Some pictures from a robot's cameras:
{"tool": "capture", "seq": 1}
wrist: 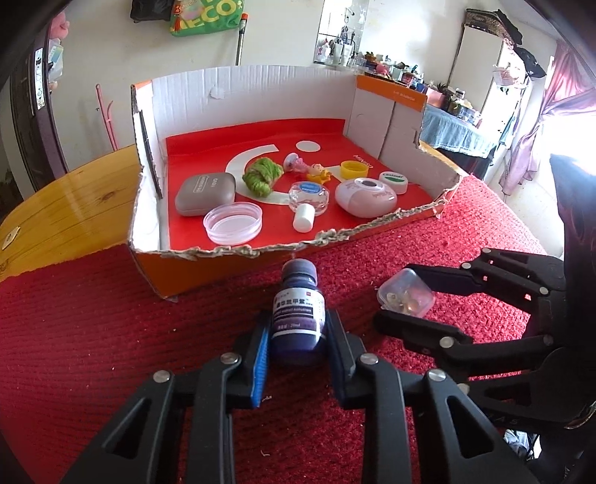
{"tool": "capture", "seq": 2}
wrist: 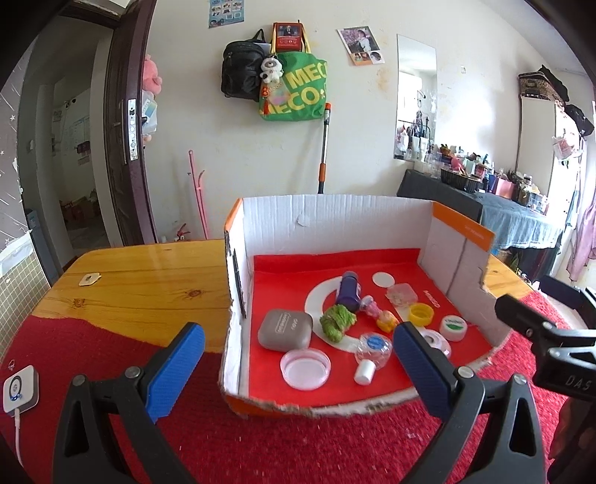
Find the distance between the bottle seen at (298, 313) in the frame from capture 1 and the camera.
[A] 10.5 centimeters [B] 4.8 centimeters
A

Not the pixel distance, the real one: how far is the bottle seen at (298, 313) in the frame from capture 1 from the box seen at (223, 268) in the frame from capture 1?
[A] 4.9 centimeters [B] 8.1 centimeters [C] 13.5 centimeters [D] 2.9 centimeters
A

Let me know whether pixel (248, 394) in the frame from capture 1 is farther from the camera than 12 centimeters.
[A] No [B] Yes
A

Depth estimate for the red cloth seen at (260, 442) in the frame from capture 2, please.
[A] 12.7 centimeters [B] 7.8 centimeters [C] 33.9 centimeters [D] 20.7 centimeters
A

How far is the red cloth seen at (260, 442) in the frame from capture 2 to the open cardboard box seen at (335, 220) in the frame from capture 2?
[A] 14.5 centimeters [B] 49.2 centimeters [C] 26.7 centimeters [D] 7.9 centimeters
C

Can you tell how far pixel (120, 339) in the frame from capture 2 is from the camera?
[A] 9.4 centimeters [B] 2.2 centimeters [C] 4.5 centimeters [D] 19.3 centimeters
D

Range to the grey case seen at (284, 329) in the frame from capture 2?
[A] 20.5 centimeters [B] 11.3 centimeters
A

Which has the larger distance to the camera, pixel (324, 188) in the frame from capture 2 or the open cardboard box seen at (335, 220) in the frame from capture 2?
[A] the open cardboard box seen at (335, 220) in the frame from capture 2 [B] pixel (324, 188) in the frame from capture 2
B

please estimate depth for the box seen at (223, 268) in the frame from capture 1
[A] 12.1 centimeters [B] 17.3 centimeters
A

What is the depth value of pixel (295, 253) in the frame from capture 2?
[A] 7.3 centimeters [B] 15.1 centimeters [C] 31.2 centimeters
C

